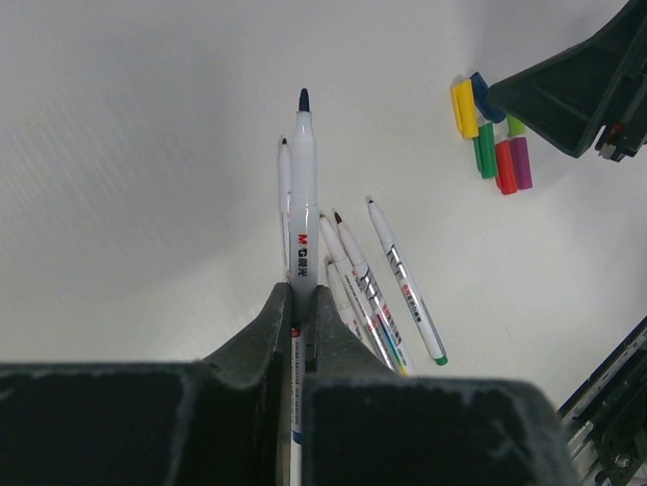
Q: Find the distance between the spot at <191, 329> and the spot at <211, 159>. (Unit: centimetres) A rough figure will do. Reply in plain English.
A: As the crow flies, the spot at <191, 329> to the spot at <211, 159> is 9 cm.
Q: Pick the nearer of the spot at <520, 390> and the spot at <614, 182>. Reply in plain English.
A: Between the spot at <614, 182> and the spot at <520, 390>, the nearer to the camera turns out to be the spot at <520, 390>.
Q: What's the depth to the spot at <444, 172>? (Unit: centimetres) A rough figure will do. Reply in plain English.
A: The camera depth at the spot at <444, 172> is 30 cm.
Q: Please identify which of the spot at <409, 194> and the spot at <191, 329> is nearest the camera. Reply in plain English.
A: Of the two, the spot at <409, 194> and the spot at <191, 329>, the one nearest the camera is the spot at <191, 329>.
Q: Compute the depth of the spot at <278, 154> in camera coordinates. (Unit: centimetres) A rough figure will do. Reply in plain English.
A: The camera sees the spot at <278, 154> at a depth of 24 cm.
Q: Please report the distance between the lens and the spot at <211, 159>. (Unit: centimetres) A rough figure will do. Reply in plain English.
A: Along the camera's viewing axis, the spot at <211, 159> is 22 cm out.
